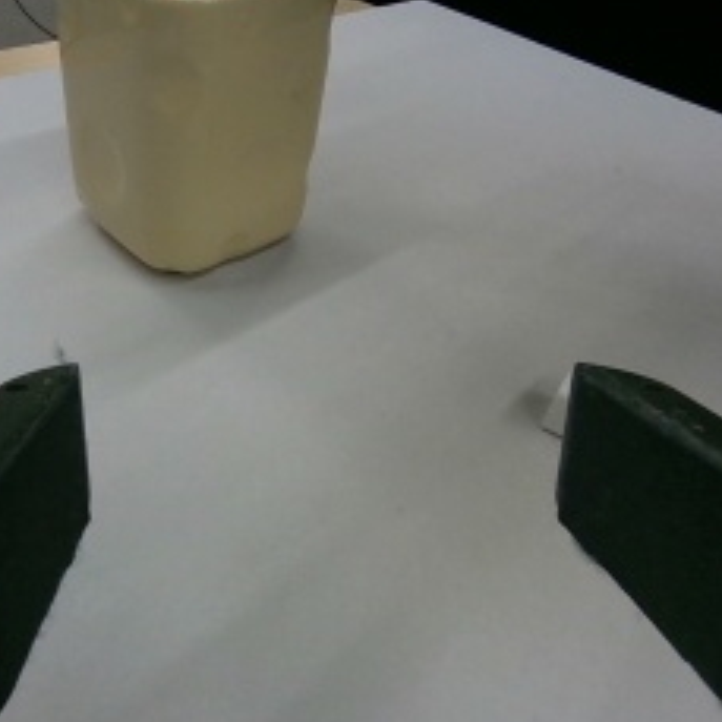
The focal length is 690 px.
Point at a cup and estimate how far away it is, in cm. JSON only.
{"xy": [200, 111], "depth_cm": 22.9}
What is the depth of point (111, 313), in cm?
26.8
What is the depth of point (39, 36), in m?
2.191
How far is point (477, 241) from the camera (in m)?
0.334
